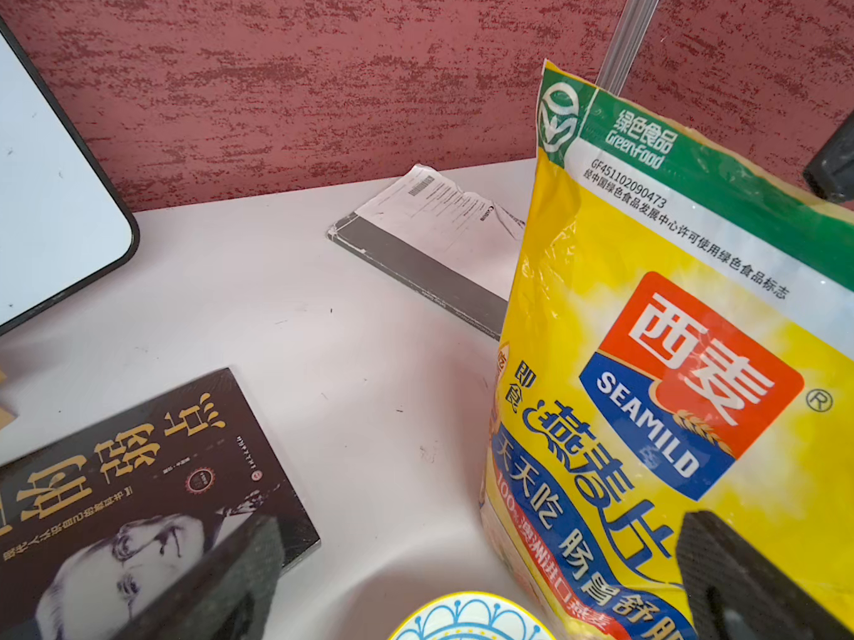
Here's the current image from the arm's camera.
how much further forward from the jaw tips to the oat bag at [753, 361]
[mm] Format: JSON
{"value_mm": 58}
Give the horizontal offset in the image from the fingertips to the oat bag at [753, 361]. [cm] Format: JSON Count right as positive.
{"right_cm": 9.5}
